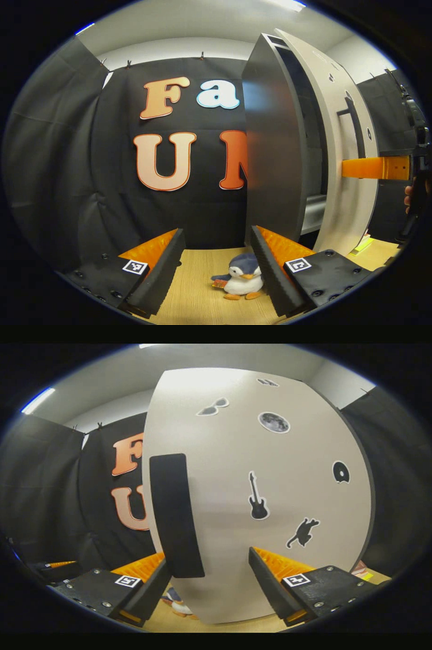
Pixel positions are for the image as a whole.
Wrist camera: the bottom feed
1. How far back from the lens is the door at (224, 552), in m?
approx. 0.157 m
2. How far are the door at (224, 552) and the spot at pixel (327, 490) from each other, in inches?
approx. 6.9 in
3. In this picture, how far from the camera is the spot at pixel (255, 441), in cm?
approx. 17.9 cm
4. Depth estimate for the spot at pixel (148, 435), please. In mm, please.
approx. 170 mm
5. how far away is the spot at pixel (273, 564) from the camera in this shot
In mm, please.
approx. 107 mm
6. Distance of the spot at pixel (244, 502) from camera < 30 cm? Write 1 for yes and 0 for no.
1
